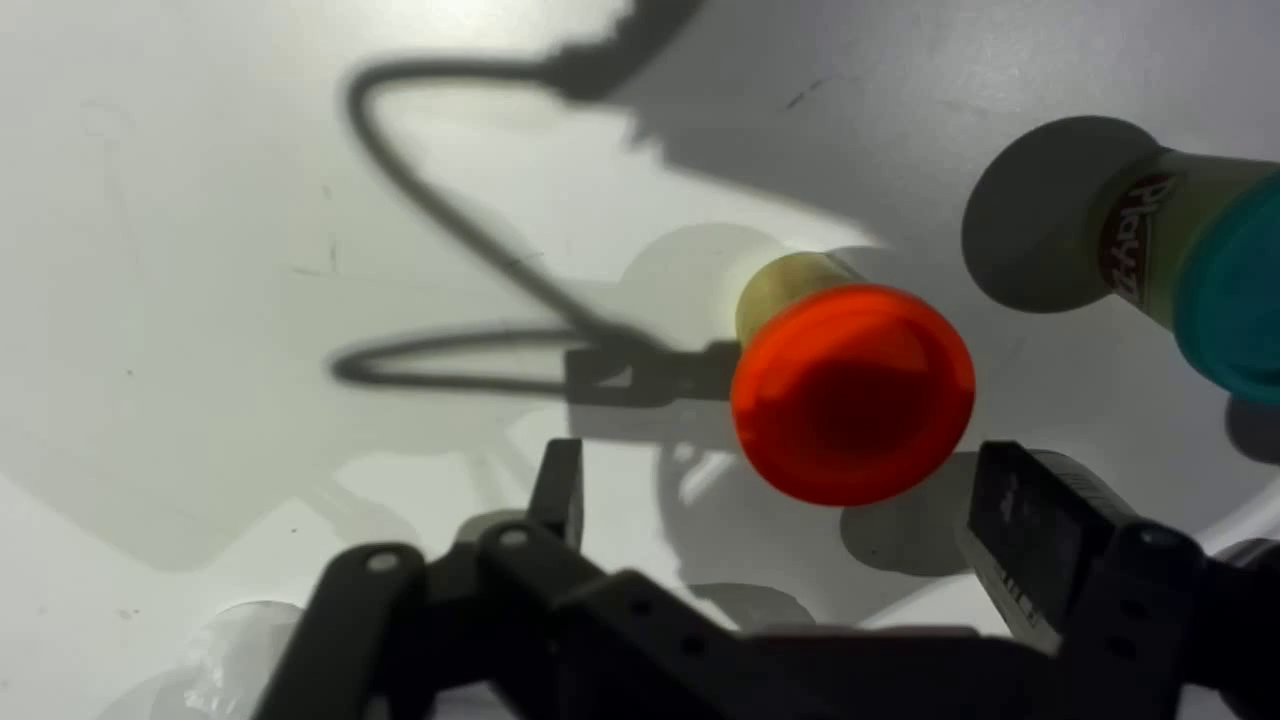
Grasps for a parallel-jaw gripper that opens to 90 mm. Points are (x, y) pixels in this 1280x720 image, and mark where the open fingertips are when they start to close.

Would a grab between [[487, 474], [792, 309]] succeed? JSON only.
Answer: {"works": false, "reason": "finger_hits_object"}

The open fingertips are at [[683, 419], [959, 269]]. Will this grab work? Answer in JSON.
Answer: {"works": true}

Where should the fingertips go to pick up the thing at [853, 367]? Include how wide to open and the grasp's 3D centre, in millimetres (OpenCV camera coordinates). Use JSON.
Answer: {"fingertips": [[692, 418], [955, 283]], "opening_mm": 69, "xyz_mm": [42, -2, 176]}

